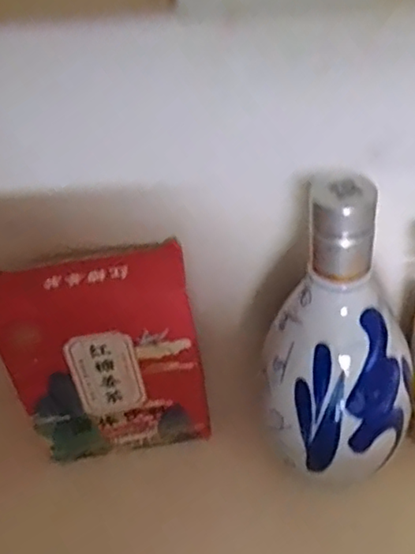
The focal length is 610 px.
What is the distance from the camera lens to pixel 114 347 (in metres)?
0.35

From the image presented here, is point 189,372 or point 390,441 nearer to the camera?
point 390,441

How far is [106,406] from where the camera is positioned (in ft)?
1.26

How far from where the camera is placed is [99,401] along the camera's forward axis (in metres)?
0.38

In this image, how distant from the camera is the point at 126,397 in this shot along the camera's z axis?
385mm

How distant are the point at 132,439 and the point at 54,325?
0.11m

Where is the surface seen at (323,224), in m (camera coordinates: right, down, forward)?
(0.054, -0.024, 0.280)

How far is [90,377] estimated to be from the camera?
1.202 feet

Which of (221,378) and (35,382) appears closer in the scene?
(35,382)

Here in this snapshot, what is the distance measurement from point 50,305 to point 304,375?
145mm

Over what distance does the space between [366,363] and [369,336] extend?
14 mm

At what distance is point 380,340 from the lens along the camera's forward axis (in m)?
0.31

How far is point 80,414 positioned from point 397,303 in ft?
0.70

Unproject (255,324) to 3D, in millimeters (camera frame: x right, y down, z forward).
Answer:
(33, 33, 416)

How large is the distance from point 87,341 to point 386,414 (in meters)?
0.17

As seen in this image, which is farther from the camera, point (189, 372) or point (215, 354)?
point (215, 354)

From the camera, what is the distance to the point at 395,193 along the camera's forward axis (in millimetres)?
343

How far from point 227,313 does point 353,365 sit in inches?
4.67

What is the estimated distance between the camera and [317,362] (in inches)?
12.40

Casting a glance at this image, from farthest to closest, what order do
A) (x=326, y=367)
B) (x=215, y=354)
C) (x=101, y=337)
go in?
(x=215, y=354)
(x=101, y=337)
(x=326, y=367)

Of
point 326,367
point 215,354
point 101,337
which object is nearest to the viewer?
point 326,367

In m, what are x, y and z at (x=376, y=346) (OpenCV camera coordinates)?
(0.087, 0.036, 0.311)

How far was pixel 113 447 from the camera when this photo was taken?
413 mm
